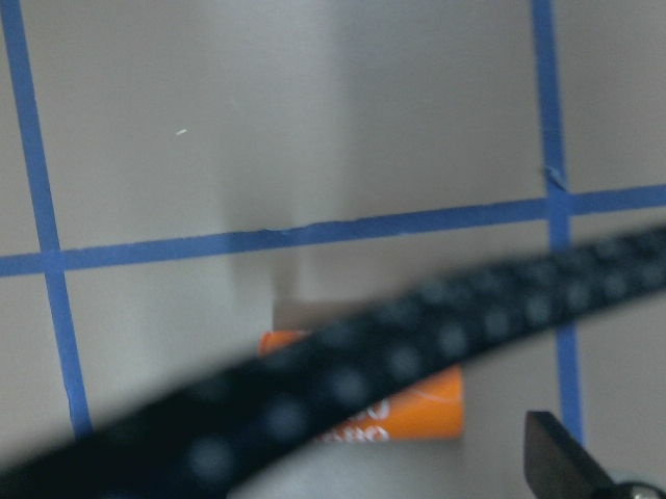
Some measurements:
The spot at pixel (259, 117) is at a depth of 208mm.
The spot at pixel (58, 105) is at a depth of 215mm.
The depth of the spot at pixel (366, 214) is 212mm.
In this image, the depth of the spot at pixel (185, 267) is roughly 220mm.
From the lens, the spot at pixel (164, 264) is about 221mm away.
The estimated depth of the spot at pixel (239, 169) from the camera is 210mm.
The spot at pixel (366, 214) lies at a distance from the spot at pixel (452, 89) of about 64mm.
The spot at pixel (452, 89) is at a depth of 203mm.
